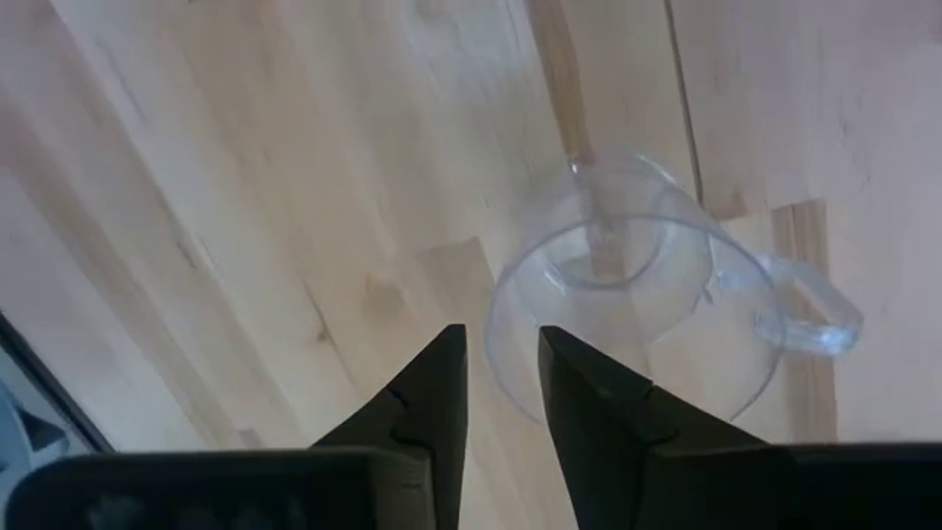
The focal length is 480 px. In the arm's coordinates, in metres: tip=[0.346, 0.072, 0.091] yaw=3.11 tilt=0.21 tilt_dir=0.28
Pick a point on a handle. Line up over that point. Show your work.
Handle: pixel (826, 339)
Going straight down, the gripper lands at: (542, 213)
Error right in the picture ~ 0.123 m
Error up in the picture ~ -0.049 m
Picture right, in the arm's axes = (cos(yaw), sin(yaw)) = (cos(3.11), sin(3.11)) = (-1.000, 0.032)
Picture up, in the arm's axes = (-sin(yaw), cos(yaw)) = (-0.032, -1.000)
Move = error right * picture right + error up * picture up = 0.123 * (-1.000, 0.032) + (-0.049) * (-0.032, -1.000) = (-0.121, 0.053) m
Goal = tip + move = (0.346, 0.072) + (-0.121, 0.053) = (0.225, 0.125) m
Distance to move = sqrt((-0.121)**2 + 0.053**2) = 0.132 m
Already lined up (within 0.02 m)? 0.132 >= 0.02, so no
